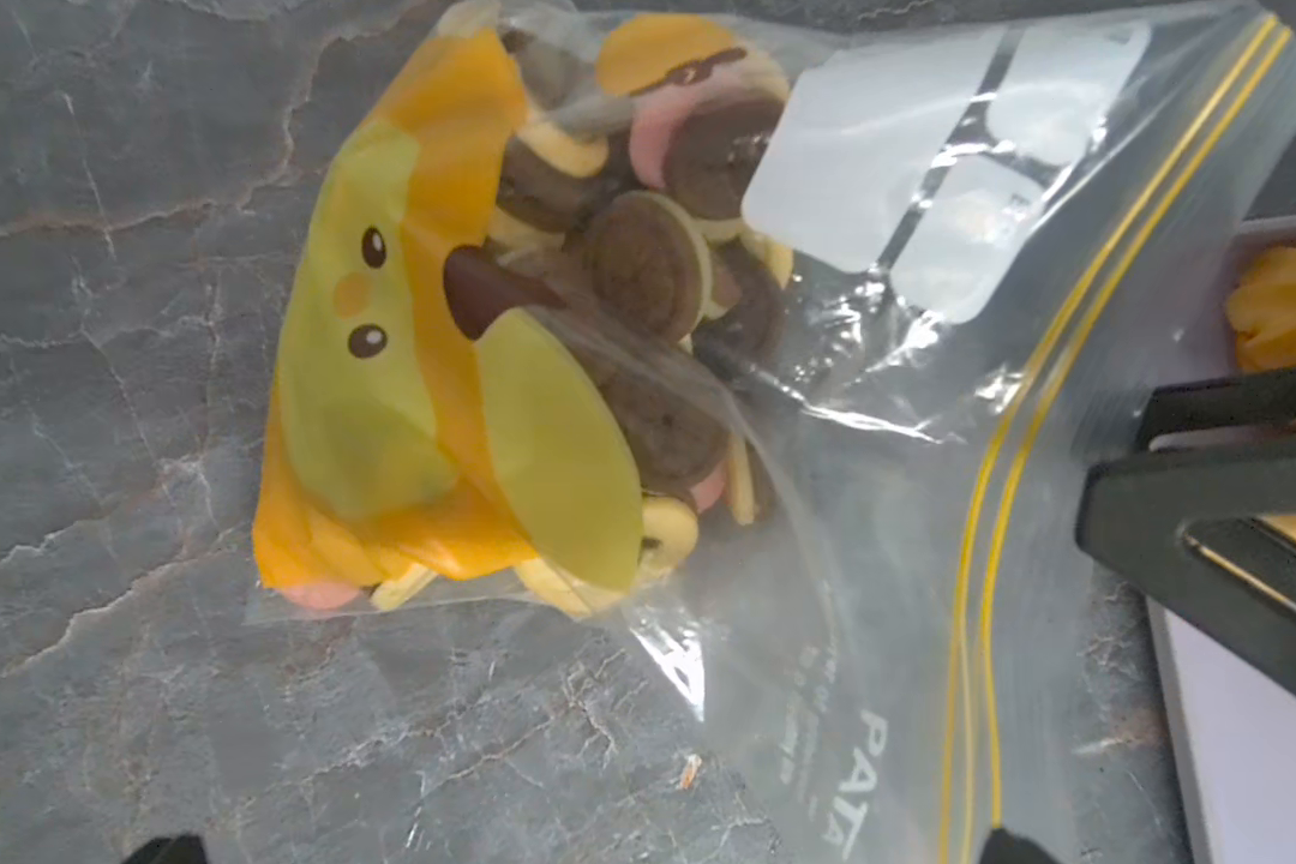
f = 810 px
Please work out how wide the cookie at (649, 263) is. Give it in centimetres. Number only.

2.7

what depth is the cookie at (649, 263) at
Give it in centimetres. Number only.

15.7

